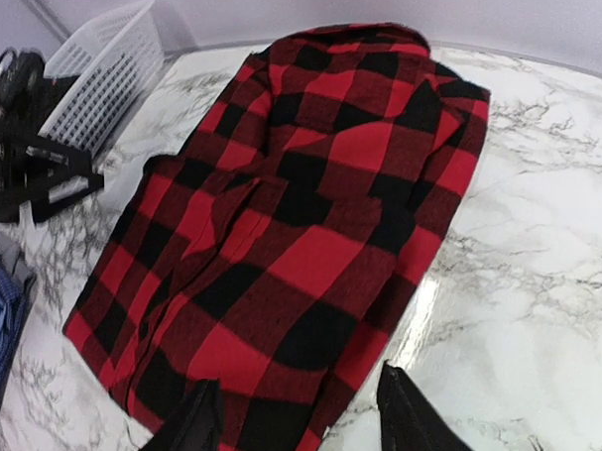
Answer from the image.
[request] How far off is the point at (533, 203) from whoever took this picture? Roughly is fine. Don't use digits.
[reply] twenty-two centimetres
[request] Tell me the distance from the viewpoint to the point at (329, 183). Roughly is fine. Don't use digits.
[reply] twenty-five centimetres
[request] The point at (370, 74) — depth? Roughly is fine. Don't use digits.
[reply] twenty-nine centimetres
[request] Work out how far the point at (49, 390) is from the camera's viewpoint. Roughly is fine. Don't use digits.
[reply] twenty-seven centimetres
